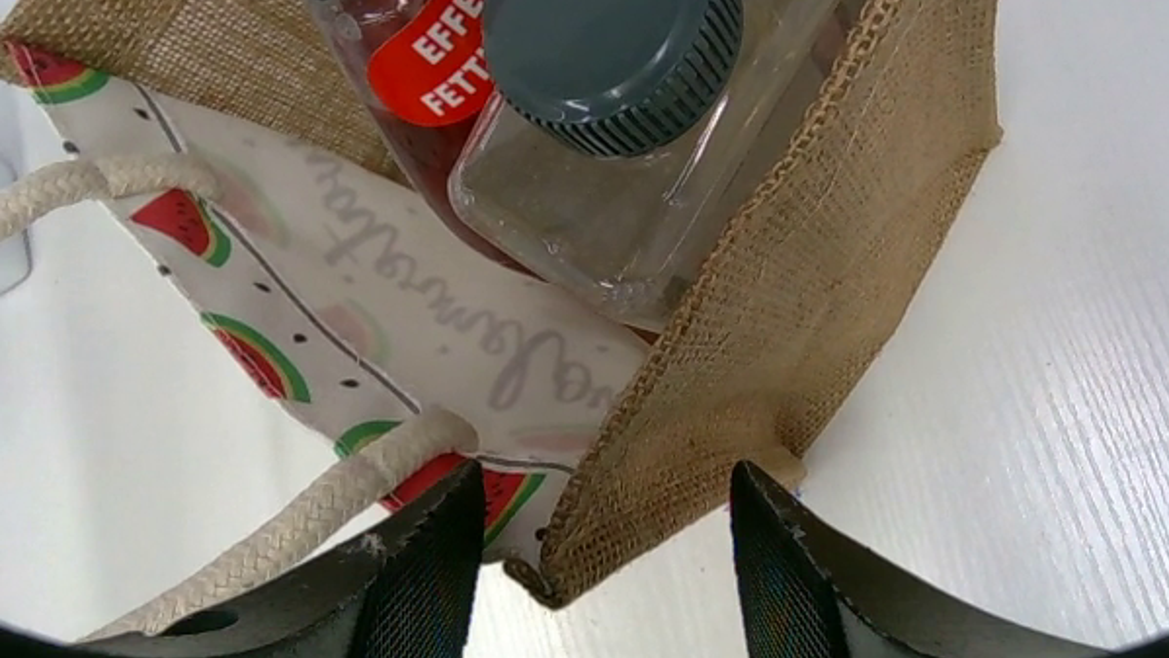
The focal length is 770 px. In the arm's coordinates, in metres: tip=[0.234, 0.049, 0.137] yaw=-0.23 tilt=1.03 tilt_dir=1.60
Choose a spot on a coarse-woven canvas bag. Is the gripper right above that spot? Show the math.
Coarse-woven canvas bag: pixel (617, 440)
Where the gripper would land: (605, 471)
Gap right in the image ~ 0.009 m
Gap up in the image ~ 0.006 m
Image right, in the arm's axes = (cos(yaw), sin(yaw)) = (cos(-0.23), sin(-0.23)) = (0.974, -0.228)
Image up, in the arm's axes = (-sin(yaw), cos(yaw)) = (0.228, 0.974)
Move = gap right * image right + gap up * image up = 0.009 * (0.974, -0.228) + 0.006 * (0.228, 0.974) = (0.010, 0.004) m
New position = tip + move = (0.234, 0.049) + (0.010, 0.004) = (0.244, 0.053) m
Distance to move = sqrt(0.010**2 + 0.004**2) = 0.011 m
Lined up (within 0.02 m)? 0.011 < 0.02, so yes
